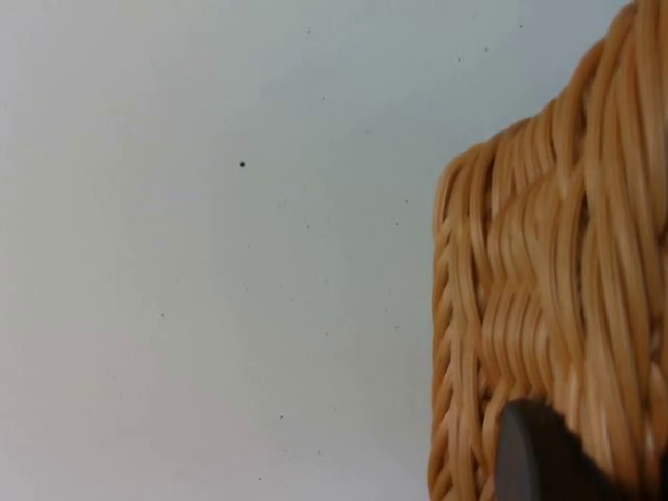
<question>Depth of the basket @ (543,314) from the viewer? Tell me briefly.</question>
<answer>The basket @ (543,314) lies at roughly 0.107 m from the camera.</answer>
<question>How far away from the viewer does the point at (612,416) sit? Tell me briefly.</question>
<answer>Relative to the camera, the point at (612,416) sits at a depth of 0.096 m.</answer>
<question>The point at (134,351) is how far from the basket @ (543,314)? Tell me briefly.</question>
<answer>The Euclidean distance from the basket @ (543,314) to the point at (134,351) measures 0.185 m.</answer>
